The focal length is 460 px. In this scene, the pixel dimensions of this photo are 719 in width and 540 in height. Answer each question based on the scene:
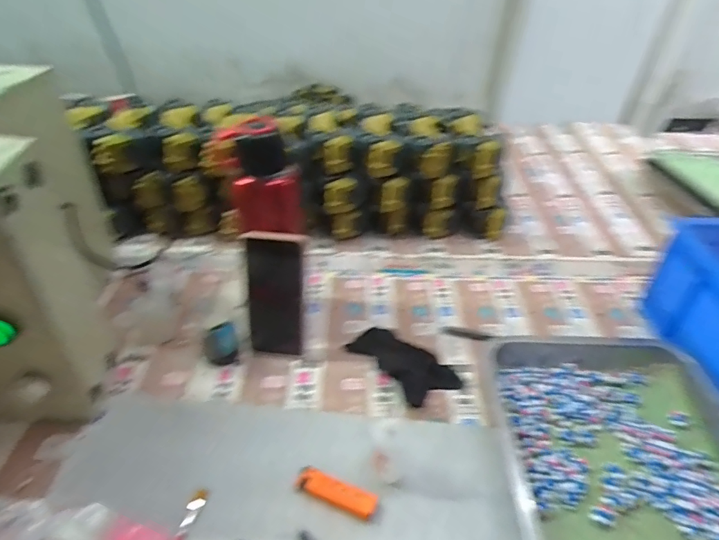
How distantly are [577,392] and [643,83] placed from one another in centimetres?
186.8

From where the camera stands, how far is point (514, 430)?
1.631ft

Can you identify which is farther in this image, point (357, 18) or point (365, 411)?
point (357, 18)

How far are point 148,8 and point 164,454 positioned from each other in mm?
1114

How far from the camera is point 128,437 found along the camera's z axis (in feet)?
1.585

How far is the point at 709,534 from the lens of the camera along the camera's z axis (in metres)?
0.418

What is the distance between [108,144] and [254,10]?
1.132 metres

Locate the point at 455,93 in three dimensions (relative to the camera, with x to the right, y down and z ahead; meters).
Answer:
(0.442, -0.812, 2.159)

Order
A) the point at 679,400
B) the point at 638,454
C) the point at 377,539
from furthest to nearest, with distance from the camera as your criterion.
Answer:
the point at 679,400, the point at 638,454, the point at 377,539

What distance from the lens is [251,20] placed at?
5.170 ft

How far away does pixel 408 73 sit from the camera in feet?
6.901

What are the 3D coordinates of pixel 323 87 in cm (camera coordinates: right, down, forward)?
(-14.9, -74.7, 192.8)

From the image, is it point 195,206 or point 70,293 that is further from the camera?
point 195,206

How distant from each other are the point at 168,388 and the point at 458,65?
2028mm

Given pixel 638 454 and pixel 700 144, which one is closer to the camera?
pixel 638 454

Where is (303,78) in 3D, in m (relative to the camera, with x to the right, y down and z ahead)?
(-0.223, -0.766, 1.888)

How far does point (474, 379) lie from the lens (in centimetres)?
56.8

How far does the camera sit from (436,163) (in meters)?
0.715

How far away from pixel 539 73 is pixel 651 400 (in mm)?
1821

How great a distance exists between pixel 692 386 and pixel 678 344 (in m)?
0.085

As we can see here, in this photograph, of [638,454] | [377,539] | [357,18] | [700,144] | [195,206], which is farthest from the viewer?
[357,18]

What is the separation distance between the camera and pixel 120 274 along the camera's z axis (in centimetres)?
70.6

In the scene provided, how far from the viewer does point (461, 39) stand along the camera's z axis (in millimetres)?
2085
